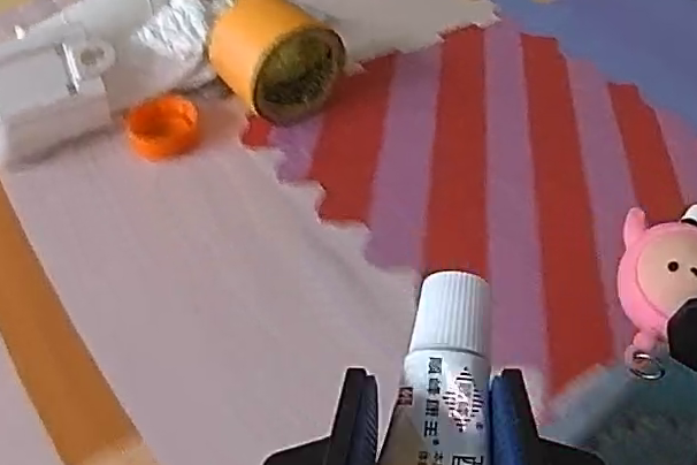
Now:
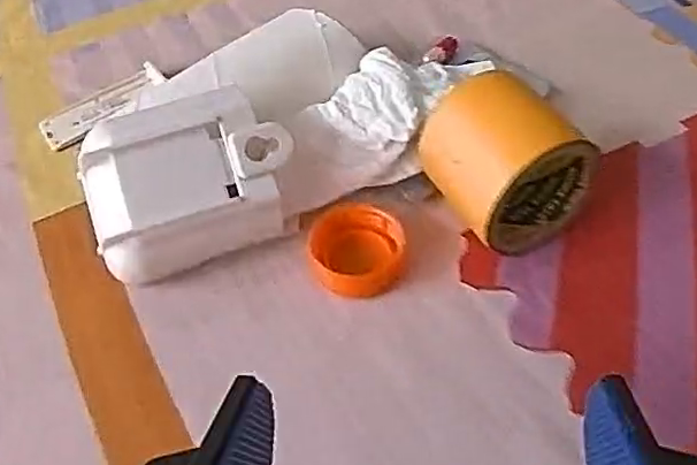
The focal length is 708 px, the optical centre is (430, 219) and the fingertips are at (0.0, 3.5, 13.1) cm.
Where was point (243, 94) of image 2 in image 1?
[82, 28]
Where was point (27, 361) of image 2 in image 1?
out of view
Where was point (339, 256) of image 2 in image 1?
[148, 130]
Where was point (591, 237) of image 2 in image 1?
[348, 112]
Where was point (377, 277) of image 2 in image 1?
[175, 141]
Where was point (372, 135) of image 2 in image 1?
[176, 50]
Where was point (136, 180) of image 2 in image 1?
[3, 84]
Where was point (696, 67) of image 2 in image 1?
out of view
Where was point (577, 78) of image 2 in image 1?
[357, 12]
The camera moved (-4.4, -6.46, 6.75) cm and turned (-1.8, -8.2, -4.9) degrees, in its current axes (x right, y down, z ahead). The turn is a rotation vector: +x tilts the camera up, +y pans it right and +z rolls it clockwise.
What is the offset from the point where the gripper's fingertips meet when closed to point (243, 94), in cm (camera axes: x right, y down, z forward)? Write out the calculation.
Same point in image 1: (82, 28)
Lens distortion: too large to triangulate
Estimated depth ~ 22.2 cm
Right of the camera ~ -6.1 cm
Down from the camera ~ -4.0 cm
From the fingertips = (right, down, depth) - fingertips = (-6.1, -4.0, 22.2) - (0.0, 3.5, 13.1) = (-6.1, -7.5, 9.1) cm
Between the fingers? no
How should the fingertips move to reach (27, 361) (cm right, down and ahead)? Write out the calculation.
Same point in image 1: out of view, so can't triangulate
Estimated depth ~ 19.3 cm
Right of the camera ~ -12.7 cm
Down from the camera ~ 4.5 cm
From the fingertips = (right, down, depth) - fingertips = (-12.7, 4.5, 19.3) - (0.0, 3.5, 13.1) = (-12.7, 1.0, 6.2) cm
Between the fingers? no
